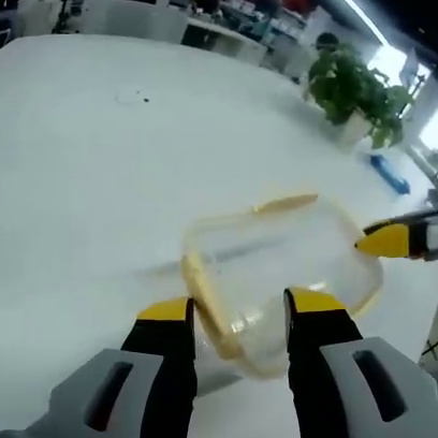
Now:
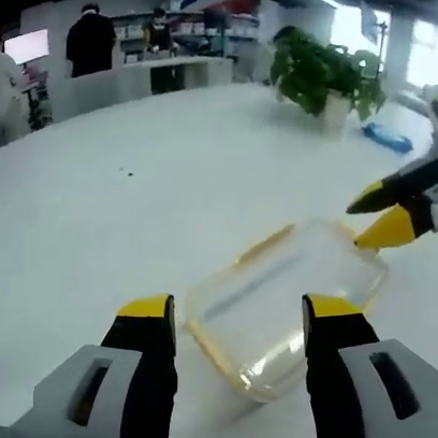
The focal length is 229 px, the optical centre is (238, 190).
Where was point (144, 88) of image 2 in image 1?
[177, 38]
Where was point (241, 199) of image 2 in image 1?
[251, 165]
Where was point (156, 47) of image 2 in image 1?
[199, 9]
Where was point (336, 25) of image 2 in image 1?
[375, 61]
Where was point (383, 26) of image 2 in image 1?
[421, 79]
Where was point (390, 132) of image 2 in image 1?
[394, 171]
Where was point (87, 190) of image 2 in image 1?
[97, 100]
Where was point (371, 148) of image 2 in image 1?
[375, 177]
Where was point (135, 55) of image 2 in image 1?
[178, 7]
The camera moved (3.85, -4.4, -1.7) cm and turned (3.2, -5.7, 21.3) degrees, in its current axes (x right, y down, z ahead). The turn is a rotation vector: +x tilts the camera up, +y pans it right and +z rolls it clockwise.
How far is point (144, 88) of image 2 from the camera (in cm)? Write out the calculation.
Same point in image 1: (177, 38)
Lens distortion: too large to triangulate
Depth ≈ 86.9 cm
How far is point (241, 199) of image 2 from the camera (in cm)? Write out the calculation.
Same point in image 1: (251, 165)
Lens distortion: small
Without the rotation = (251, 165) rotated by (-3.2, 5.7, -21.3) degrees = (266, 170)
Parallax in y = 170 - 199 = -29 px
Pixels from centre = 170 - 190 = -20 px
Depth = (focal length * move down - pixels from centre * move ahead) / parallax = (229 * (-4.4) - (-20) * (-1.7)) / (-29) = (-1007.6 - 34) / (-29) = -1041.6 / (-29) = 35.9 cm
